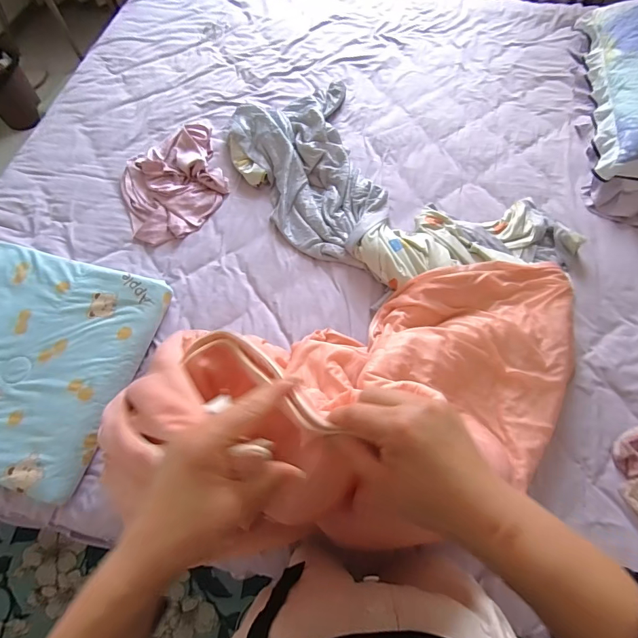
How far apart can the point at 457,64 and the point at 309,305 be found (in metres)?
1.040

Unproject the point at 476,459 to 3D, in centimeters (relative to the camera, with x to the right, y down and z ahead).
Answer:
(10.8, 9.5, 28.3)

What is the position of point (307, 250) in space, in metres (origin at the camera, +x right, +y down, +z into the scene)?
(-0.030, -0.177, 1.018)

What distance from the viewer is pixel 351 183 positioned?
1.081 metres

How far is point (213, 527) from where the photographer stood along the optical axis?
10.92 inches

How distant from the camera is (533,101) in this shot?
4.111 ft

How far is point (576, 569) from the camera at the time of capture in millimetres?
247

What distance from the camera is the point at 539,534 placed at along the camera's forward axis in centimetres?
25.9

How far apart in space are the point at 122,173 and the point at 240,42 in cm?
71.1

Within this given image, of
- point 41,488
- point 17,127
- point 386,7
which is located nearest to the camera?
point 41,488

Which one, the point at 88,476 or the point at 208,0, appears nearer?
the point at 88,476

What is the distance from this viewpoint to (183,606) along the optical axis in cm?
117.5

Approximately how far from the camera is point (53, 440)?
2.540 ft

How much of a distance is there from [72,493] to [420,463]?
2.494 feet

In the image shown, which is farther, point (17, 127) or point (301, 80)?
point (17, 127)

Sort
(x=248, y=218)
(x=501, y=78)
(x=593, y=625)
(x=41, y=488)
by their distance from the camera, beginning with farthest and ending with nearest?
(x=501, y=78), (x=248, y=218), (x=41, y=488), (x=593, y=625)

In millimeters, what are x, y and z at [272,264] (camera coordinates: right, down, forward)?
(-117, -141, 1017)

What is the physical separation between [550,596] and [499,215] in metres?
0.991

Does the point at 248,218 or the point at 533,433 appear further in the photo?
the point at 248,218

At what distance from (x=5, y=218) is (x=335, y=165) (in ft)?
2.954

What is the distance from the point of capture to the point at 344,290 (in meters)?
0.979

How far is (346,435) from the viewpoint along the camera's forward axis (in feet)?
1.039

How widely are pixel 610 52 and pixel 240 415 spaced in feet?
5.096
